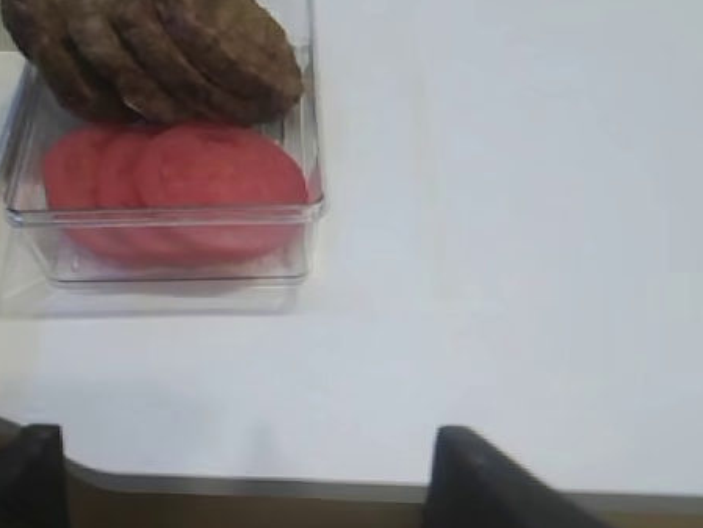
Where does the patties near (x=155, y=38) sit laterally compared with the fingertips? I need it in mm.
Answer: Left 41 mm.
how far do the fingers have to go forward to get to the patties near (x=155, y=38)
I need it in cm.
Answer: 26.9 cm.
